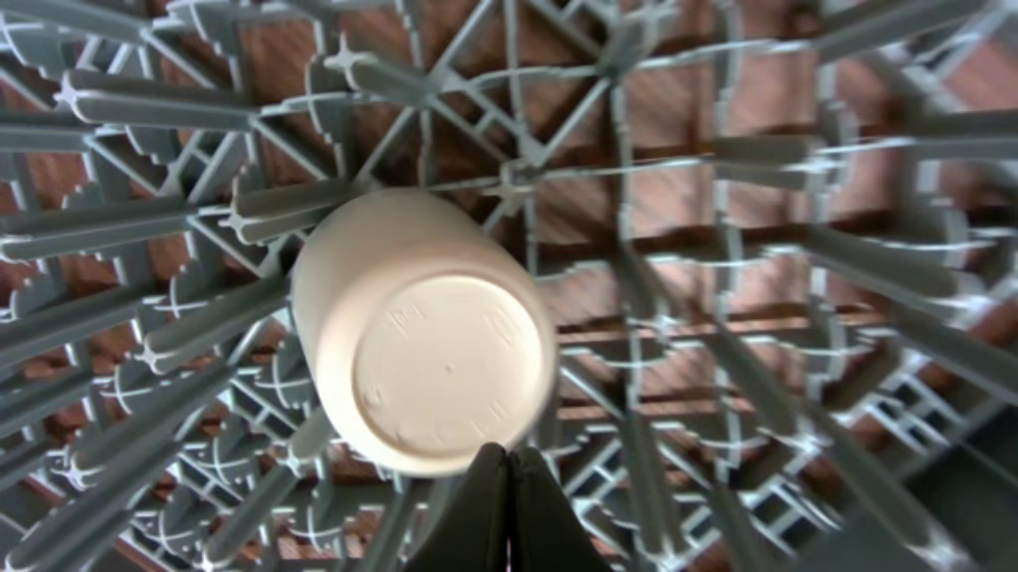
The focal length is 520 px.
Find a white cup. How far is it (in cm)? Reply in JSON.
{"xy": [425, 328], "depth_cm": 11.5}
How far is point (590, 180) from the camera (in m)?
0.209
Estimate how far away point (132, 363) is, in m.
0.229
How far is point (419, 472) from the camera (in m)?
0.123
